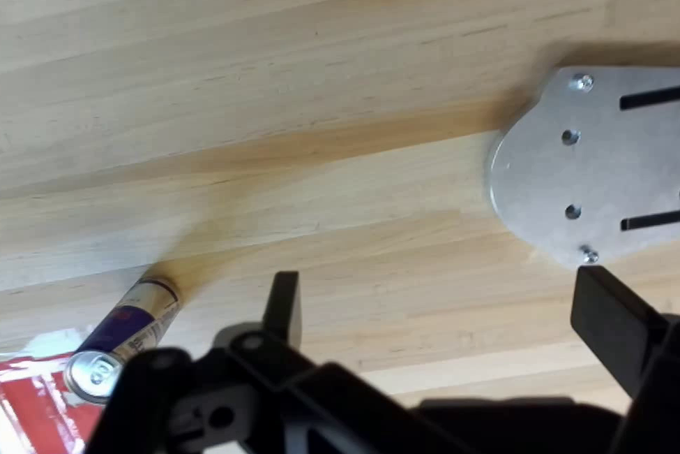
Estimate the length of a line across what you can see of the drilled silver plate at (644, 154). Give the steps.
Actual span: about 16.5 cm
Edge pixels: (635, 67), (635, 250)
Span in the image = 250 - 67 = 183 px
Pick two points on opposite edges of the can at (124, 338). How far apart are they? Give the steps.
Actual span: about 13.1 cm
Edge pixels: (75, 394), (171, 285)
Span in the image = sqrt((171 - 75)^2 + (394 - 285)^2) = 145 px
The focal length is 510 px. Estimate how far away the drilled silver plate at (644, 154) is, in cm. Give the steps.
Depth = focal length * actual span / span in the image = 510 * 16.5 / 183 = 46.0 cm
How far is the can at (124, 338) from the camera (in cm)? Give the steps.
Depth = focal length * actual span / span in the image = 510 * 13.1 / 145 = 46.1 cm
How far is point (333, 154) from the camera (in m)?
0.47
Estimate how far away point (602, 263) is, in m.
0.50
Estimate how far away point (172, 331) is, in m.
0.54
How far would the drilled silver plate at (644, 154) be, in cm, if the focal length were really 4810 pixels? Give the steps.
Depth = focal length * actual span / span in the image = 4810 * 16.5 / 183 = 433.7 cm
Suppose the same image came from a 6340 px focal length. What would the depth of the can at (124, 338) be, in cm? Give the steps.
Depth = focal length * actual span / span in the image = 6340 * 13.1 / 145 = 572.8 cm
